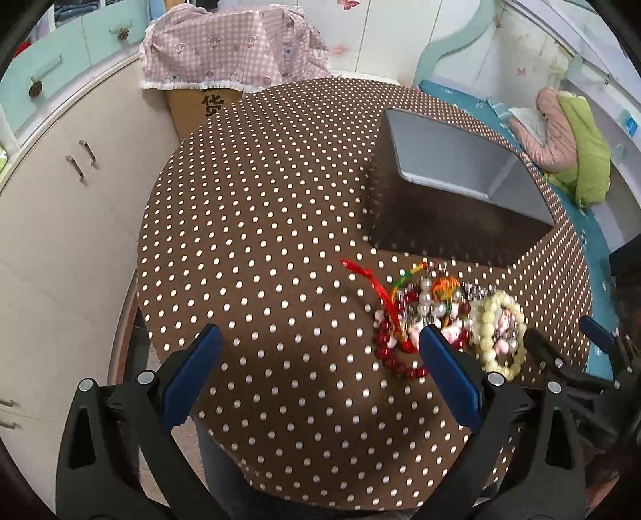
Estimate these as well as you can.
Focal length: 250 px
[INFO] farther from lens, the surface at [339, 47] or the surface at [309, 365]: the surface at [339, 47]
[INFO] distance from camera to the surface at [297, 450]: 11 centimetres
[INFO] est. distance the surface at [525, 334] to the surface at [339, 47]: 162 centimetres
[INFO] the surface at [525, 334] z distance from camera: 14 centimetres
